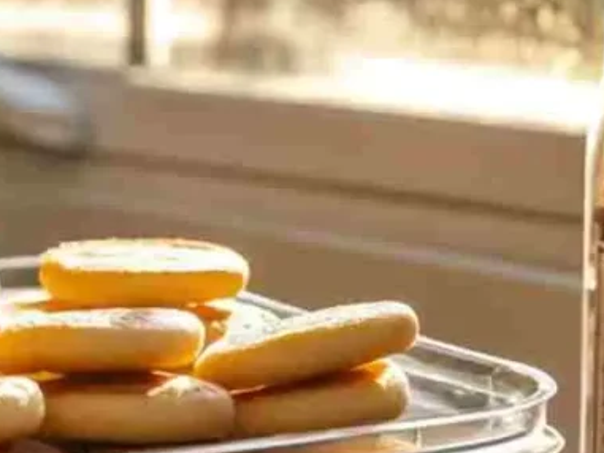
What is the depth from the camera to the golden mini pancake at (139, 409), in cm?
109.3
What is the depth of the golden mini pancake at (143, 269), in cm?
118.7
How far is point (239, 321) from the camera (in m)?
1.19
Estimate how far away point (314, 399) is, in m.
1.12
